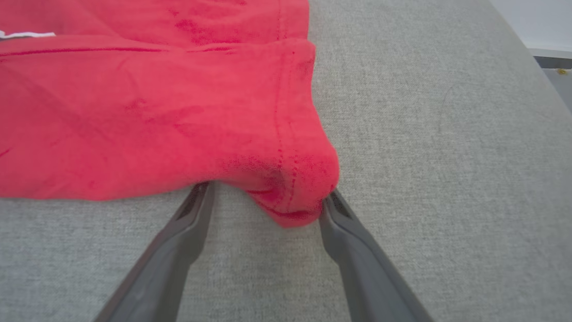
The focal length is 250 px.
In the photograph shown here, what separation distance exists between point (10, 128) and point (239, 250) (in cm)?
12.2

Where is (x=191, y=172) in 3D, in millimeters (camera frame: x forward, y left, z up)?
(104, 40, -5)

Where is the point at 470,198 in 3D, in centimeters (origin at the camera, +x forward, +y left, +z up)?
(12.3, -8.8, -1.8)

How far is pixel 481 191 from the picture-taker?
126mm

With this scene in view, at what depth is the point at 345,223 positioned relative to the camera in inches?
3.30

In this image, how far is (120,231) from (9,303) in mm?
49

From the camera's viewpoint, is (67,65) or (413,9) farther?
(413,9)

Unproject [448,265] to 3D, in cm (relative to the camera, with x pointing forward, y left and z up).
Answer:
(10.8, -7.0, -4.5)

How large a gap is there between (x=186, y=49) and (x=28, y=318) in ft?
0.450

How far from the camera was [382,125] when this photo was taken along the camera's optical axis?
13.7 cm

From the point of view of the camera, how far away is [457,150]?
135 mm

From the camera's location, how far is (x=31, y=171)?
103 mm

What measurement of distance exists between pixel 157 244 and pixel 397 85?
146mm

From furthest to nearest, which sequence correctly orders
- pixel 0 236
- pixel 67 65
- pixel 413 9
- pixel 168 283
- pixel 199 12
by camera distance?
pixel 413 9
pixel 199 12
pixel 67 65
pixel 0 236
pixel 168 283

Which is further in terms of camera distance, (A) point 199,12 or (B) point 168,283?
(A) point 199,12

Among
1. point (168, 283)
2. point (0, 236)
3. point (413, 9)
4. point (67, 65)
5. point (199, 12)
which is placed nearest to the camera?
point (168, 283)

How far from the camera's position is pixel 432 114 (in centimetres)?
14.5

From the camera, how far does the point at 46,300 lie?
3.45 inches

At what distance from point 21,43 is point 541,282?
0.278 meters

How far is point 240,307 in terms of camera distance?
3.69 inches

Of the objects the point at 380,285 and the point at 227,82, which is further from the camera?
the point at 227,82

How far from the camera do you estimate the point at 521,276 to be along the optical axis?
11.0 centimetres

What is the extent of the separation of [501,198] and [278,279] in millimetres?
116
